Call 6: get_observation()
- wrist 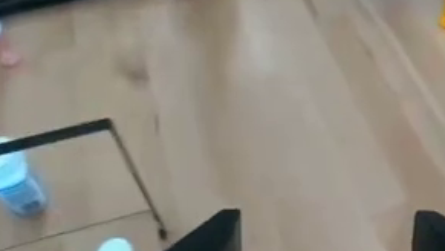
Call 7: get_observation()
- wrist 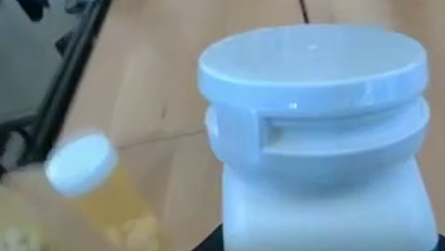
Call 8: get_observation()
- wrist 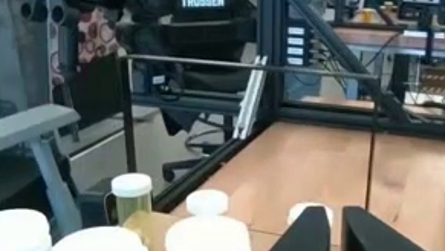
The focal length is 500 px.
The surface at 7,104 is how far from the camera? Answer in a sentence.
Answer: That's 122.3 cm.
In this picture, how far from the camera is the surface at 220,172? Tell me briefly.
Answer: About 64.0 cm from the camera.
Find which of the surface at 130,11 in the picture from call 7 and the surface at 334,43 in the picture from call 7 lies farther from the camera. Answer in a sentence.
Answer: The surface at 130,11 in the picture from call 7 is further away.
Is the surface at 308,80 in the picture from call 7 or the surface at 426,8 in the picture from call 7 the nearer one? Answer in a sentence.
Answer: The surface at 308,80 in the picture from call 7 is in front.
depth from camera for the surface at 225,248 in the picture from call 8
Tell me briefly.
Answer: 23.4 cm.
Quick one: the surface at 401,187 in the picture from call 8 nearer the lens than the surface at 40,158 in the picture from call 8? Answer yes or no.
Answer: yes
